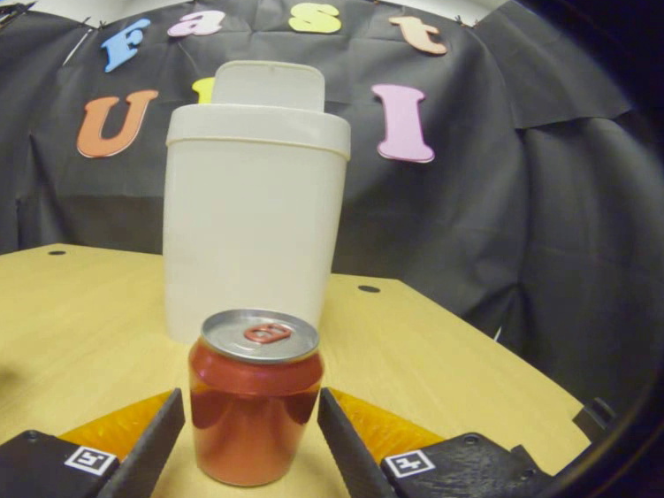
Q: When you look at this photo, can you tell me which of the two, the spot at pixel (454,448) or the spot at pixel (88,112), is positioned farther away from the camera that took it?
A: spot at pixel (88,112)
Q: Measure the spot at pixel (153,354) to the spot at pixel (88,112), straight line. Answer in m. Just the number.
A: 1.040
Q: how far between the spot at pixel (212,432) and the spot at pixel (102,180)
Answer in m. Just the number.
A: 0.939
